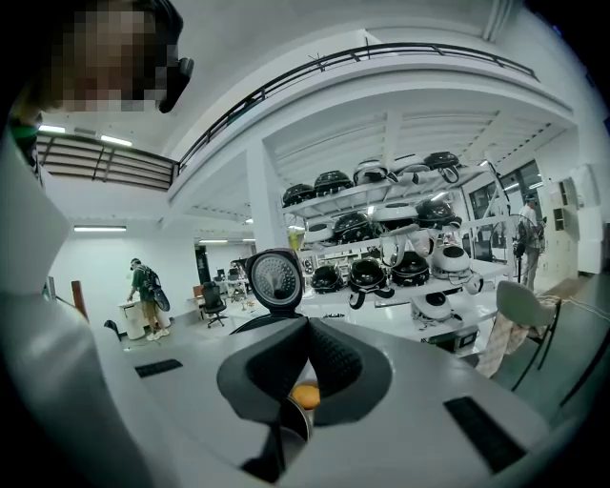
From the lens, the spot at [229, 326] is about 3.06 meters away.
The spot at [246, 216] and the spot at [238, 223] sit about 0.41 meters from each other.
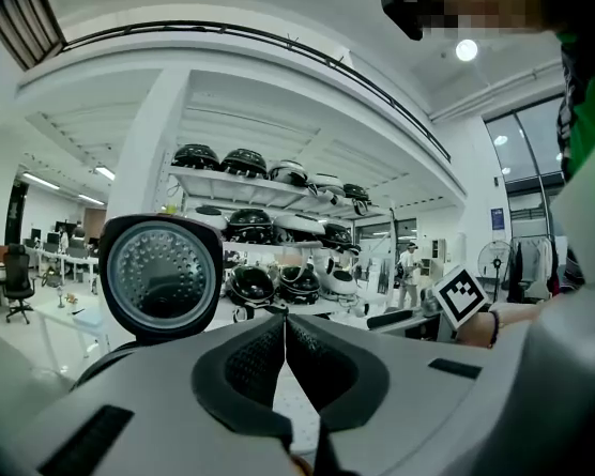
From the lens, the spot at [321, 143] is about 1.92 meters away.
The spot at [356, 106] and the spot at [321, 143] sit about 0.66 meters from each other.
